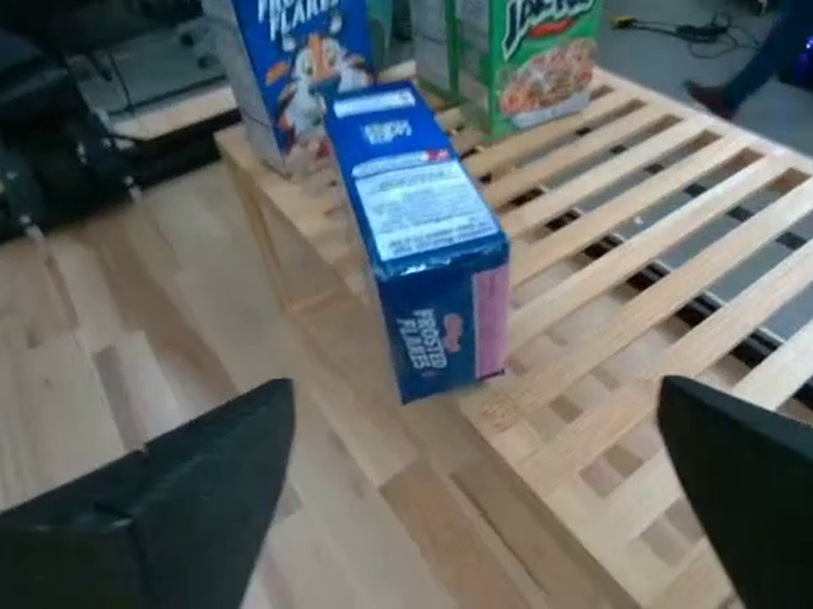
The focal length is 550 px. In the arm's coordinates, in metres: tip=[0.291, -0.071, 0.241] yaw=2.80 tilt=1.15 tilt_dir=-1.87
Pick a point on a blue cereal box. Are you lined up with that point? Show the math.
Blue cereal box: pixel (432, 237)
Spot straight below the gripper: below the image
Error right in the image ~ -0.011 m
Error up in the image ~ 0.068 m
Image right, in the arm's axes = (cos(yaw), sin(yaw)) = (cos(2.80), sin(2.80)) = (-0.942, 0.335)
Image up, in the arm's axes = (-sin(yaw), cos(yaw)) = (-0.335, -0.942)
Move = error right * image right + error up * image up = -0.011 * (-0.942, 0.335) + 0.068 * (-0.335, -0.942) = (-0.012, -0.068) m
Goal = tip + move = (0.291, -0.071) + (-0.012, -0.068) = (0.279, -0.139) m
Distance to move = sqrt((-0.012)**2 + (-0.068)**2) = 0.069 m
Lined up (within 0.02 m)? 0.069 >= 0.02, so no
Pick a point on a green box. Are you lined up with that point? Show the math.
Green box: pixel (527, 39)
Spot straight below the gripper: below the image
Error right in the image ~ 0.039 m
Error up in the image ~ 0.254 m
Image right, in the arm's axes = (cos(yaw), sin(yaw)) = (cos(2.80), sin(2.80)) = (-0.942, 0.335)
Image up, in the arm's axes = (-sin(yaw), cos(yaw)) = (-0.335, -0.942)
Move = error right * image right + error up * image up = 0.039 * (-0.942, 0.335) + 0.254 * (-0.335, -0.942) = (-0.122, -0.226) m
Goal = tip + move = (0.291, -0.071) + (-0.122, -0.226) = (0.169, -0.297) m
Distance to move = sqrt((-0.122)**2 + (-0.226)**2) = 0.257 m
Lined up (within 0.02 m)? 0.257 >= 0.02, so no
